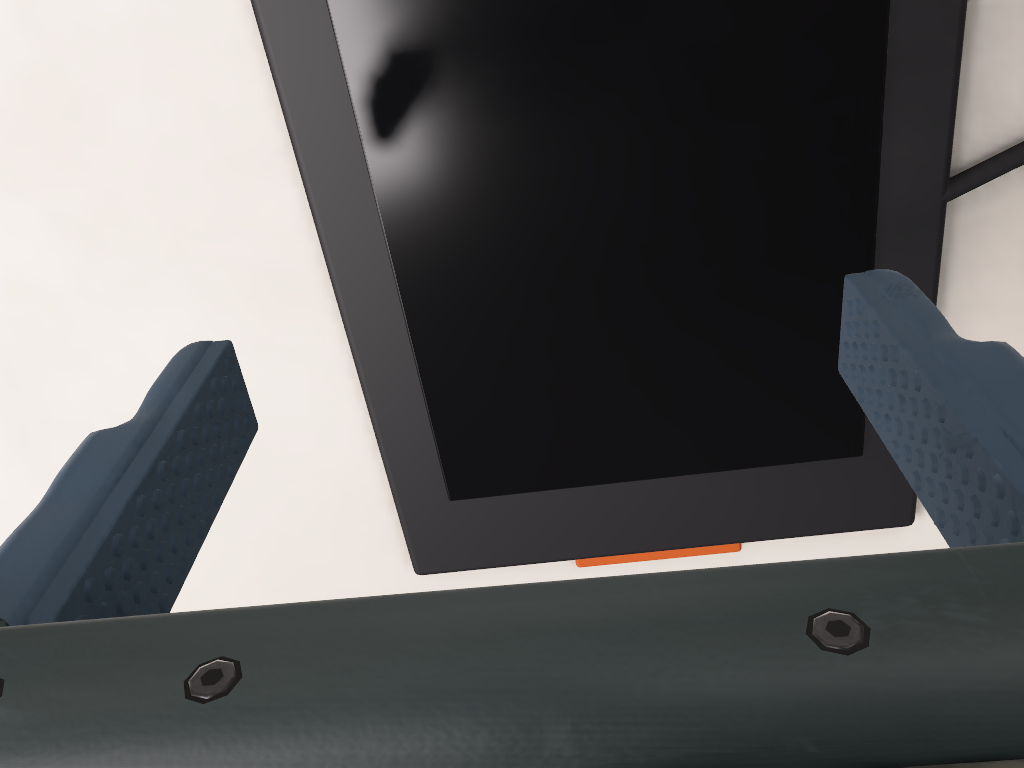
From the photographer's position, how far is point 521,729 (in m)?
0.064

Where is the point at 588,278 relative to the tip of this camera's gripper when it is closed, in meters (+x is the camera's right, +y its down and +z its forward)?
(0.018, -0.026, 0.096)

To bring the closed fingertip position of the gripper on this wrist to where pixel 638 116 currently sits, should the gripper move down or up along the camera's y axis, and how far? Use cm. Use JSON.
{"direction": "up", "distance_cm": 6.6}

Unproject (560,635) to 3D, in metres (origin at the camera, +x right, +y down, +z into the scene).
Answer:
(0.004, 0.021, 0.072)

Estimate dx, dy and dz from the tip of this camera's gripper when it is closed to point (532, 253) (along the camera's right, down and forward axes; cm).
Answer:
(0.1, -3.2, 9.2)

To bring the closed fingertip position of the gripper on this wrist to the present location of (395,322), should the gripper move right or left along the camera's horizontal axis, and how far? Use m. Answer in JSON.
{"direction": "left", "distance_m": 0.040}

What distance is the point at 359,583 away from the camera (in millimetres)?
335

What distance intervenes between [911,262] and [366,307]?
0.530 ft

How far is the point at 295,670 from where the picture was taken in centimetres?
7.2

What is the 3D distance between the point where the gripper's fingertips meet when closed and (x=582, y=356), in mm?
111

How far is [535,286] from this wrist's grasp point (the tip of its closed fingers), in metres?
0.100

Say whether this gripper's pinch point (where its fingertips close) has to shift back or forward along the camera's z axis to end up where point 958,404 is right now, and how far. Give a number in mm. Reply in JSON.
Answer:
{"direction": "back", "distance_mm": 48}

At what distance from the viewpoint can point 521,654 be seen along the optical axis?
71mm

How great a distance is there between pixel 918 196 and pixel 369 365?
0.169 meters

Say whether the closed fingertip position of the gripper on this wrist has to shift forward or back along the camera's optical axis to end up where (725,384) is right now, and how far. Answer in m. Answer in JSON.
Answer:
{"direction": "forward", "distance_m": 0.114}

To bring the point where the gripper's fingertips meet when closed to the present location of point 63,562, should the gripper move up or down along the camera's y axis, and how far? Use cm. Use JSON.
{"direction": "down", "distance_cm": 2.8}

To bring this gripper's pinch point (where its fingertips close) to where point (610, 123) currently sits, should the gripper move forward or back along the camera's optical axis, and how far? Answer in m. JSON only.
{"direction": "forward", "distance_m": 0.072}

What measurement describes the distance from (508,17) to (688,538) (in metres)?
0.184

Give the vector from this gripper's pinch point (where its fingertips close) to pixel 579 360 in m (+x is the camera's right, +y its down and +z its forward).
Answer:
(0.017, -0.002, 0.110)

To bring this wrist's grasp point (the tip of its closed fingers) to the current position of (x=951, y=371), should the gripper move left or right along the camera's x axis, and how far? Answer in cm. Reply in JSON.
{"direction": "right", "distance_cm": 5.7}
